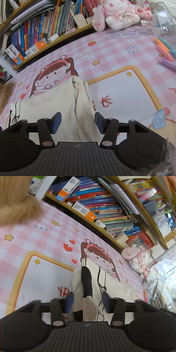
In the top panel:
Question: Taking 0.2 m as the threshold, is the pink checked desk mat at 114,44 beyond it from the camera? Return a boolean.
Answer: true

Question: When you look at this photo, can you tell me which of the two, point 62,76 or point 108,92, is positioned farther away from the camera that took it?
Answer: point 62,76

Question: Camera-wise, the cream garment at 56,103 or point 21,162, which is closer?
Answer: point 21,162

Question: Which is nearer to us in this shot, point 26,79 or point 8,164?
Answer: point 8,164

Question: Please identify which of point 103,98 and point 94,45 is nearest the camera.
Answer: point 103,98

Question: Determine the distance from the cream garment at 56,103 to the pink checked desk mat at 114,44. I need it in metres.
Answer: 0.273 m

